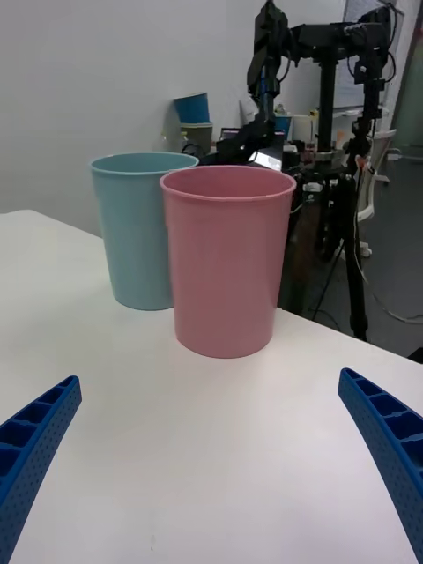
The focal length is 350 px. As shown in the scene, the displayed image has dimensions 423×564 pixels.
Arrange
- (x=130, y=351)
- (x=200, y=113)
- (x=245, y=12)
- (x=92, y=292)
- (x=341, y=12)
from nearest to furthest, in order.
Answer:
(x=130, y=351) < (x=92, y=292) < (x=200, y=113) < (x=245, y=12) < (x=341, y=12)

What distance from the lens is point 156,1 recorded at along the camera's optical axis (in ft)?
5.545

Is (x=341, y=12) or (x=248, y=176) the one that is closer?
(x=248, y=176)

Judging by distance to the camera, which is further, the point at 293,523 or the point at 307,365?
the point at 307,365

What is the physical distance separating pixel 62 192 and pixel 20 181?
0.649 ft

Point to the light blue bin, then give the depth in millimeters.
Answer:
[132, 230], 494 millimeters

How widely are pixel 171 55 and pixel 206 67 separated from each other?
30.8cm

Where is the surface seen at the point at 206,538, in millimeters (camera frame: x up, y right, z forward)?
(-208, -1, 280)

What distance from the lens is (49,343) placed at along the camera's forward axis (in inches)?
19.48

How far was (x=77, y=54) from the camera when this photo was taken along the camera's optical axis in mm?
1471

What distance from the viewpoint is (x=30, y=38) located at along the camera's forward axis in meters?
1.322

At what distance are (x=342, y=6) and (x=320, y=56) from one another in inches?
132.78

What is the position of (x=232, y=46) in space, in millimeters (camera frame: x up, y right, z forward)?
(1539, 156, 2206)

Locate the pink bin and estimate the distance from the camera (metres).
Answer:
(227, 265), 0.394 metres

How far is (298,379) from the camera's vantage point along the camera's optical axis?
1.429 ft

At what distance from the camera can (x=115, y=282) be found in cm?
57.2

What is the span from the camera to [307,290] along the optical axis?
0.918 meters

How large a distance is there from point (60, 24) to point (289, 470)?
176.3 cm

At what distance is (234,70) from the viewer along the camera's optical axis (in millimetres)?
2303
